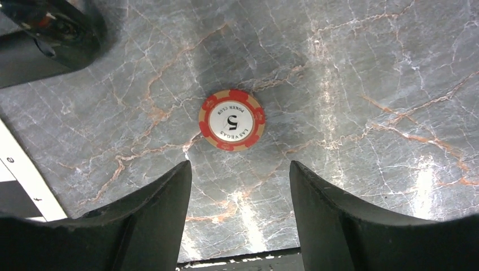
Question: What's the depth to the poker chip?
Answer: Approx. 0.144 m.

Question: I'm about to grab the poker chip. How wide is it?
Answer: Approx. 0.039 m.

